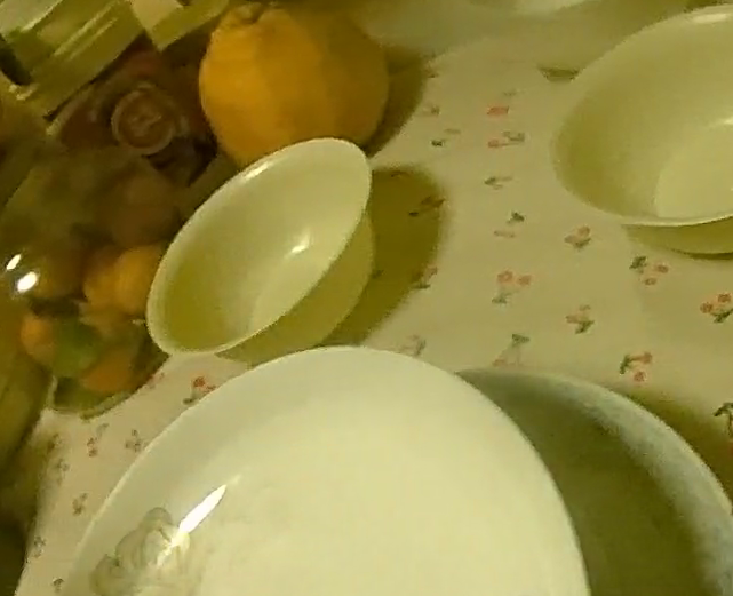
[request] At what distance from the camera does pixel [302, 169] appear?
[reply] 39.1cm
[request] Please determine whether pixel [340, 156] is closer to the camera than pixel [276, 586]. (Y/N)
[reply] N
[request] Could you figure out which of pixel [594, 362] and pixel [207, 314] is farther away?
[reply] pixel [207, 314]
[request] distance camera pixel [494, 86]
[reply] 42.0cm
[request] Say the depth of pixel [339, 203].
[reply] 37.9cm
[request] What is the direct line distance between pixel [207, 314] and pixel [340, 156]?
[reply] 9.3cm
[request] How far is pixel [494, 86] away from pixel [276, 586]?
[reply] 29.4cm
